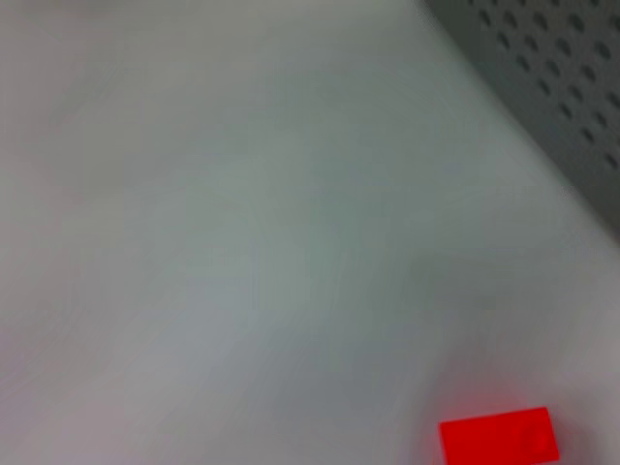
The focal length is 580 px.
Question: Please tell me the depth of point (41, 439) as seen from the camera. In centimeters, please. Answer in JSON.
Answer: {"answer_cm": 20.7}

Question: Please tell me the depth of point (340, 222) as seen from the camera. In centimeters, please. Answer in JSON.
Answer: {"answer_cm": 22.1}

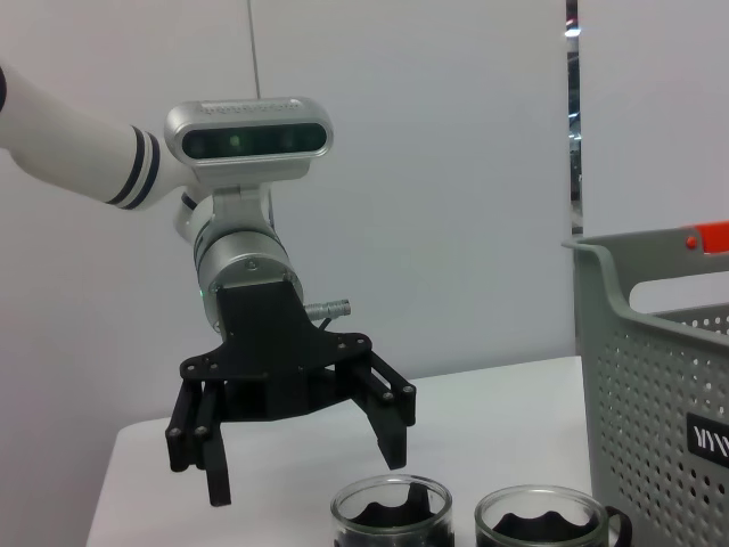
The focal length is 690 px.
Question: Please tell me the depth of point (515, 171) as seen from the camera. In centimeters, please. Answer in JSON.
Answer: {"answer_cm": 89.6}

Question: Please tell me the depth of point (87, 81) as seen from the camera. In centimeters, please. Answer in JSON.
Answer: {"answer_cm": 79.0}

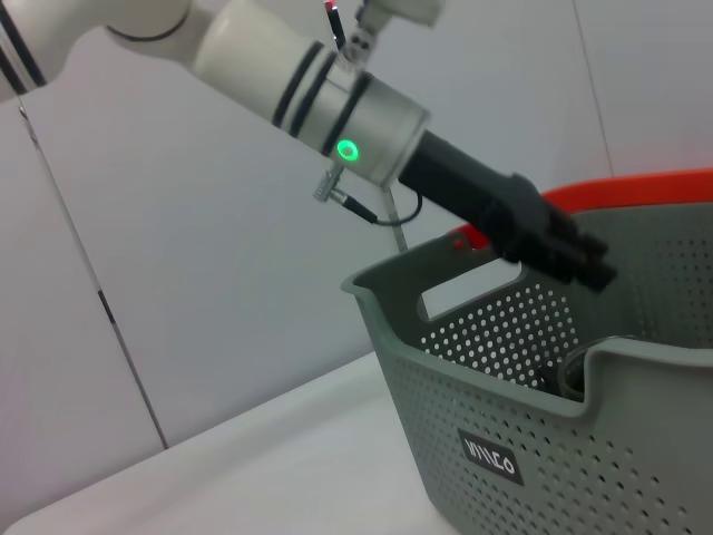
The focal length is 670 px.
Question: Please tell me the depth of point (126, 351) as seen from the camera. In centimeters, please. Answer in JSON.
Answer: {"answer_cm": 86.0}

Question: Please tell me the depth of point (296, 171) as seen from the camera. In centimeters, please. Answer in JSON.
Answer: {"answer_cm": 91.1}

